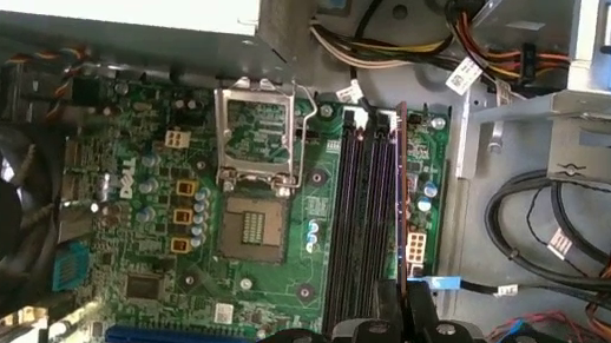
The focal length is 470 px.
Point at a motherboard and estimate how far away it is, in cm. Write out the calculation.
Position in the image: (208, 264)
Edges: (75, 251), (380, 276)
Size in the image = √((380 - 75)² + (276 - 251)²) = 306 px
True size ≈ 19.5 cm
Depth = focal length × true size / size in the image = 470 × 19.5 / 306 = 30.0 cm
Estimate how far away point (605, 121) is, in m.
0.26
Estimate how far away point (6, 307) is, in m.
0.22
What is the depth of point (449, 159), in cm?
31.1
